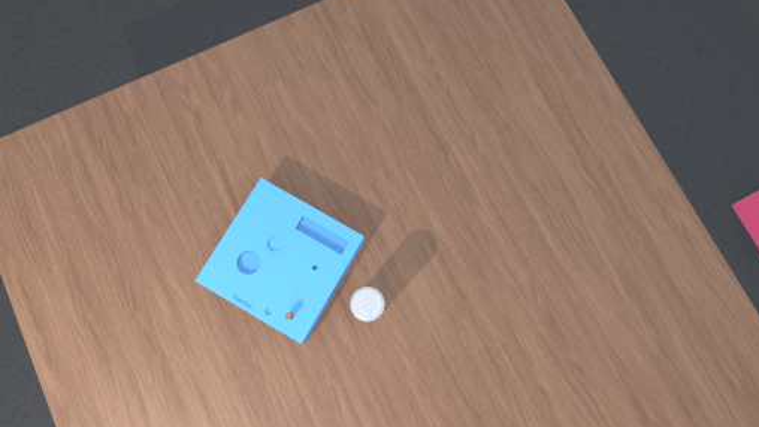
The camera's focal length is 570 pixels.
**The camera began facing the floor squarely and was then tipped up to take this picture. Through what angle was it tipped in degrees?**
11

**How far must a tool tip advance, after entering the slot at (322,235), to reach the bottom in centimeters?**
1.3

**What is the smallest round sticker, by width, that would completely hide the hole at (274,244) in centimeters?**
2.5

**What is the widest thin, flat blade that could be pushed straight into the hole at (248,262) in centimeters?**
4.0

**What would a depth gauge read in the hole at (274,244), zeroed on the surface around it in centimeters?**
0.5

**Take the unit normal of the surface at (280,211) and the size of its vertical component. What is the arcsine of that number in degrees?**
90

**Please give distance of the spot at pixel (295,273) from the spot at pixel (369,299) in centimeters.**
15.1

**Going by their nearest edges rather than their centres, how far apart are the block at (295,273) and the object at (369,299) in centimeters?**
3.6

